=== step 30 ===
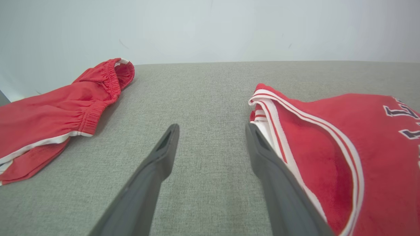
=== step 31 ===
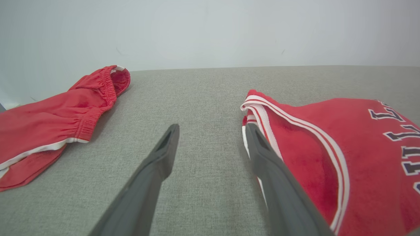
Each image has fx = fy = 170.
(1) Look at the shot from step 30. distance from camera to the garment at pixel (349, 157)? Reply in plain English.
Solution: In camera coordinates, the garment at pixel (349, 157) has a depth of 13.9 cm.
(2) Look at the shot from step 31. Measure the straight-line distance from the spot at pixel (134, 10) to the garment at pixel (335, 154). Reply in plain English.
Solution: The Euclidean distance from the spot at pixel (134, 10) to the garment at pixel (335, 154) measures 65.0 cm.
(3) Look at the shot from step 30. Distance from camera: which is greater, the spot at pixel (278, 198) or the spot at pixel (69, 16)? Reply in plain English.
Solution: Between the spot at pixel (278, 198) and the spot at pixel (69, 16), the one lying at greater depth is the spot at pixel (69, 16).
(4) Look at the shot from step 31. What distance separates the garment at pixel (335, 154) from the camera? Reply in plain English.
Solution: Looking through the camera, the garment at pixel (335, 154) is about 16.0 cm away.
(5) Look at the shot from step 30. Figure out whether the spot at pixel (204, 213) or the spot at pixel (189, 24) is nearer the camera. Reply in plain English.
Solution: Of the spot at pixel (204, 213) and the spot at pixel (189, 24), the one nearer the lens is the spot at pixel (204, 213).
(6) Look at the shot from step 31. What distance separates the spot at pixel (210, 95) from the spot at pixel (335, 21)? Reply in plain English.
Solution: The distance separating the spot at pixel (210, 95) and the spot at pixel (335, 21) is roughly 56.3 cm.
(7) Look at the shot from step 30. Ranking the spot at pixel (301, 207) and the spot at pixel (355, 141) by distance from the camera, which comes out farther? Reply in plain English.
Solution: Of the pair the spot at pixel (301, 207) and the spot at pixel (355, 141), the one farther out is the spot at pixel (355, 141).
